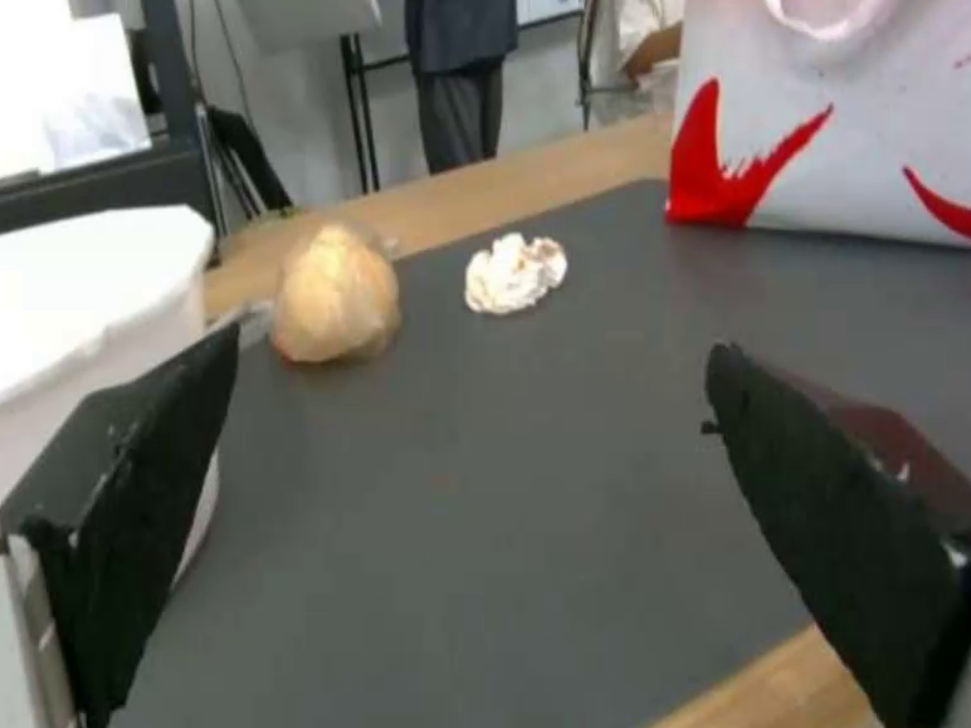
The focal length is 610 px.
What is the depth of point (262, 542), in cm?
25.0
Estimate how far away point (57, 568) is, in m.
0.075
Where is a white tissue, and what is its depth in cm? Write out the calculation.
Pixel: (510, 277)
Edges: (468, 305), (556, 243)
Span in the image = √((556 - 468)² + (305 - 243)²) = 108 px
Physical span ≈ 6.7 cm
Distance = focal length × physical span / span in the image = 610 × 6.7 / 108 = 37.8 cm
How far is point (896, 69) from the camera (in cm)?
31.9
